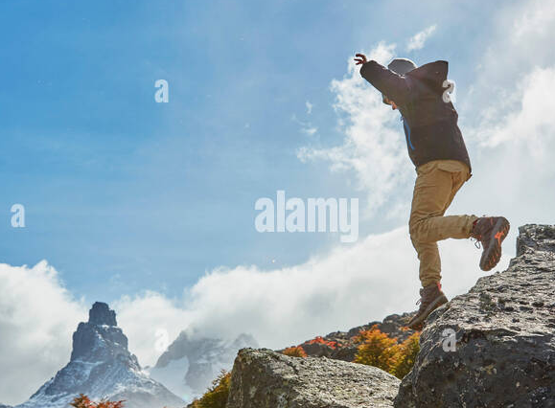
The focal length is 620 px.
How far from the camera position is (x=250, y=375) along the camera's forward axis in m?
8.47

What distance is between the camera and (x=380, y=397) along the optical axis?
7.41 metres

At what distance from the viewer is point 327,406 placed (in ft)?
22.9

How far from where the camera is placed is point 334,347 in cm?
2244

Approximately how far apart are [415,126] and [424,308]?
289cm

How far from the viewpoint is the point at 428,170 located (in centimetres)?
973

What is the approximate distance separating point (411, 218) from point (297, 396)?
12.7ft

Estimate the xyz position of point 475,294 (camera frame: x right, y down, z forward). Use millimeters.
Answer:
(1845, 845, 5627)

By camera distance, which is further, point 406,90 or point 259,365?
point 406,90

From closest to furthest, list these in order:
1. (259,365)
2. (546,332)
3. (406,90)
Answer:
1. (546,332)
2. (259,365)
3. (406,90)

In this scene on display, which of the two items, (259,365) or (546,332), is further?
(259,365)

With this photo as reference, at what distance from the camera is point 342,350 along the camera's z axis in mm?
19913

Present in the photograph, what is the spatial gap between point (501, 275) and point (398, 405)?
200 cm

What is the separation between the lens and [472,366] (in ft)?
15.0

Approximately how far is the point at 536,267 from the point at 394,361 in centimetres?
829

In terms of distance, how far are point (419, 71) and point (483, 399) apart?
680 cm

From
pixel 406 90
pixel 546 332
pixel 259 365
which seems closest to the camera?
pixel 546 332

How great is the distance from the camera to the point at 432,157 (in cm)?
970

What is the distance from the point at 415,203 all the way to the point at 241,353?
3.62m

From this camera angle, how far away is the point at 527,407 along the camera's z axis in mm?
4282

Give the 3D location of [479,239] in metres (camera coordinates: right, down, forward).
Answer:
(2.97, 0.54, 8.96)

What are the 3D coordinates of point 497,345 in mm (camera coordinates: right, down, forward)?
(1677, 1080, 4584)
